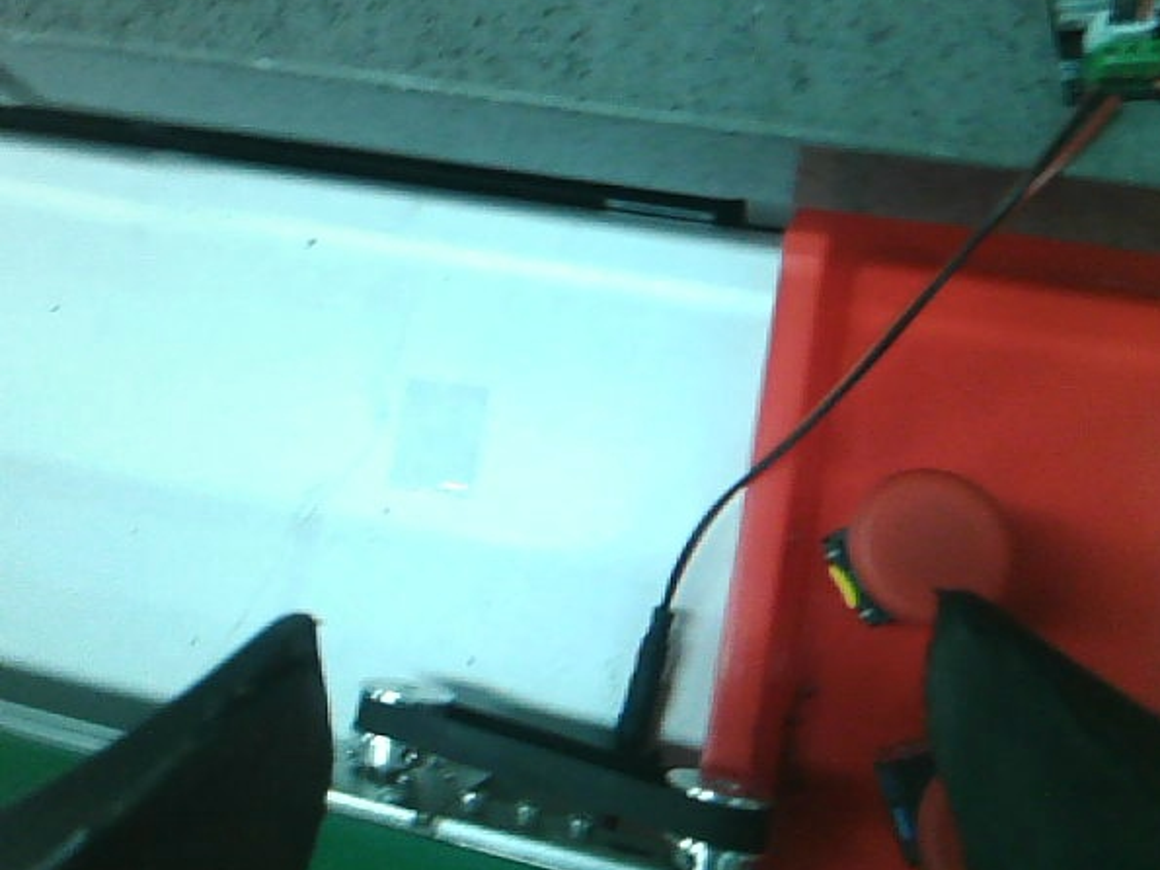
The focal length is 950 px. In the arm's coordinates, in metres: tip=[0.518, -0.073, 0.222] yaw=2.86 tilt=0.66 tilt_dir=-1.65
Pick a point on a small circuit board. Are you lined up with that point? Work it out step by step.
Small circuit board: at (1129, 24)
Spot straight below the gripper: (721, 686)
Gap right in the picture ≈ 0.104 m
Gap up in the picture ≈ 0.140 m
Picture right, in the arm's axes = (cos(yaw), sin(yaw)) = (cos(2.86), sin(2.86)) = (-0.961, 0.278)
Picture up, in the arm's axes = (-sin(yaw), cos(yaw)) = (-0.278, -0.961)
Move = gap right × picture right + gap up × picture up = 0.104 × (-0.961, 0.278) + 0.140 × (-0.278, -0.961) = (-0.139, -0.106) m
Goal = tip + move = (0.518, -0.073) + (-0.139, -0.106) = (0.379, -0.179) m
Distance to move = √((-0.139)² + (-0.106)²) = 0.175 m
Lined up (within 0.02 m)? 0.175 ≥ 0.02, so no
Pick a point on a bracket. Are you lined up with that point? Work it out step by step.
Bracket: at (548, 759)
Spot straight below the gripper: (721, 686)
Gap right in the picture ≈ -0.044 m
Gap up in the picture ≈ -0.017 m
Picture right, in the arm's axes = (cos(yaw), sin(yaw)) = (cos(2.86), sin(2.86)) = (-0.961, 0.278)
Picture up, in the arm's axes = (-sin(yaw), cos(yaw)) = (-0.278, -0.961)
Move = gap right × picture right + gap up × picture up = -0.044 × (-0.961, 0.278) + (-0.017) × (-0.278, -0.961) = (0.047, 0.004) m
Goal = tip + move = (0.518, -0.073) + (0.047, 0.004) = (0.565, -0.069) m
Distance to move = √(0.047² + 0.004²) = 0.047 m
Lined up (within 0.02 m)? 0.047 ≥ 0.02, so no
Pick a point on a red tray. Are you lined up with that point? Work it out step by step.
Red tray: at (1034, 398)
Spot straight below the gripper: (721, 686)
Gap right in the picture ≈ 0.102 m
Gap up in the picture ≈ 0.086 m
Picture right, in the arm's axes = (cos(yaw), sin(yaw)) = (cos(2.86), sin(2.86)) = (-0.961, 0.278)
Picture up, in the arm's axes = (-sin(yaw), cos(yaw)) = (-0.278, -0.961)
Move = gap right × picture right + gap up × picture up = 0.102 × (-0.961, 0.278) + 0.086 × (-0.278, -0.961) = (-0.122, -0.054) m
Goal = tip + move = (0.518, -0.073) + (-0.122, -0.054) = (0.396, -0.127) m
Distance to move = √((-0.122)² + (-0.054)²) = 0.133 m
Lined up (within 0.02 m)? 0.133 ≥ 0.02, so no
